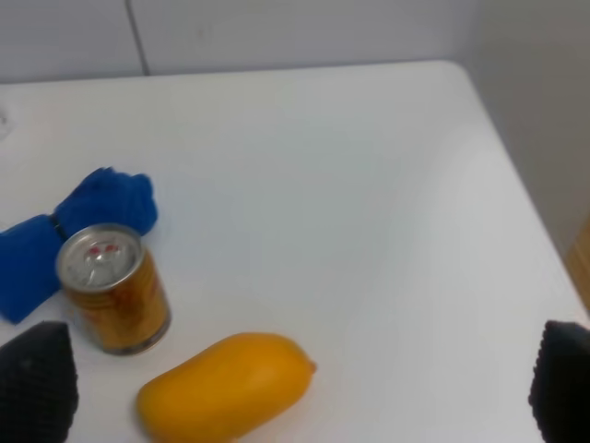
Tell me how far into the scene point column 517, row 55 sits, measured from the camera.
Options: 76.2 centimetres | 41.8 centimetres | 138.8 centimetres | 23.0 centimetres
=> 76.2 centimetres
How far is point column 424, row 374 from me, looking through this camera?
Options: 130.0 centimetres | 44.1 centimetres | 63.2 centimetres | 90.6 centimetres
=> 44.1 centimetres
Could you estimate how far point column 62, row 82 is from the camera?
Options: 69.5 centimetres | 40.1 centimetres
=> 69.5 centimetres
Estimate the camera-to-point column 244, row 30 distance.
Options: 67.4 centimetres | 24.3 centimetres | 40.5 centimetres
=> 67.4 centimetres
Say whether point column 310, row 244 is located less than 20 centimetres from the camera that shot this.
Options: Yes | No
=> No
